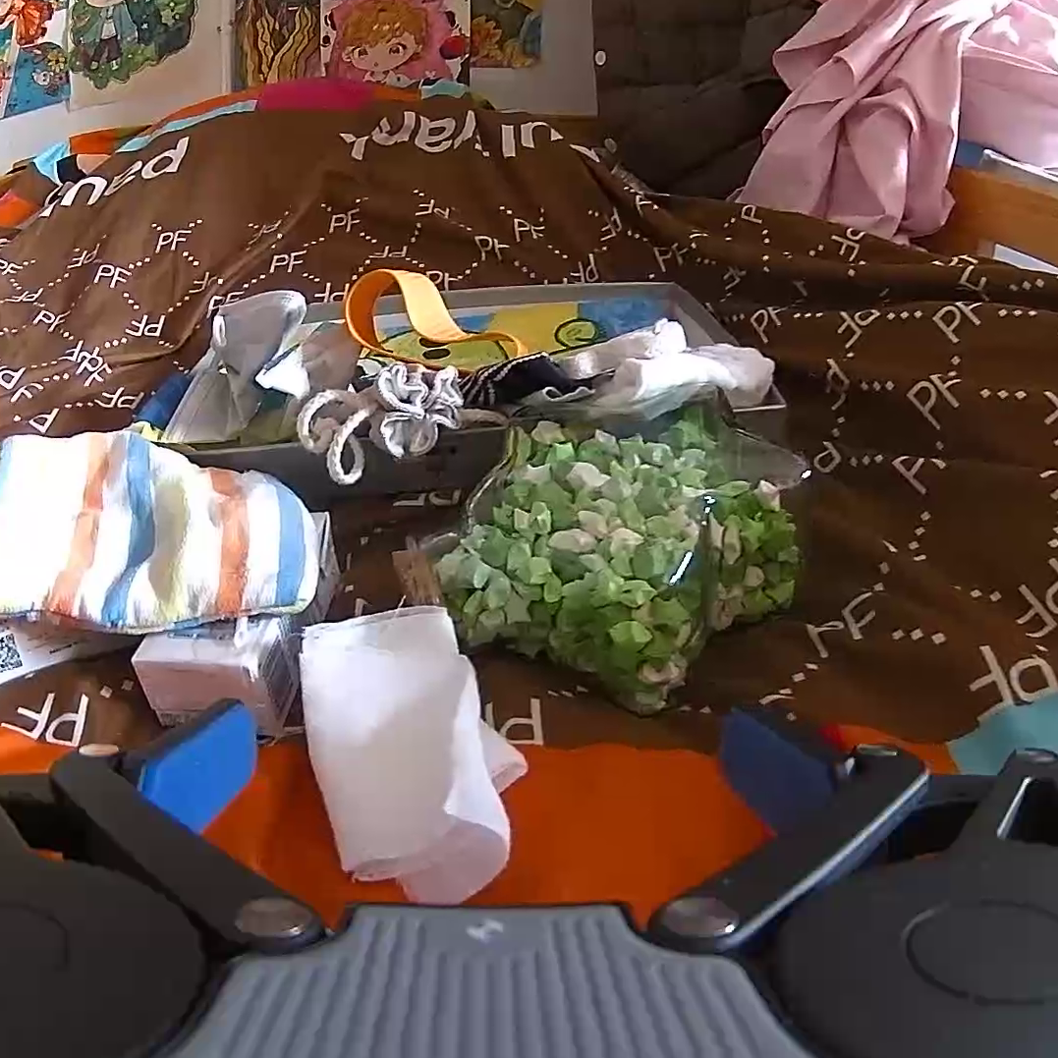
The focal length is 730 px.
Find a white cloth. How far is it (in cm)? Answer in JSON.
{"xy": [410, 767], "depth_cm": 21.3}
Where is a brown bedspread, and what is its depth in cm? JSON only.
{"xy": [1031, 501], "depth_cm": 24.6}
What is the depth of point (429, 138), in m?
0.711
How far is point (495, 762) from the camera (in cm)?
21.5
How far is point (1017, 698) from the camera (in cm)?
18.0
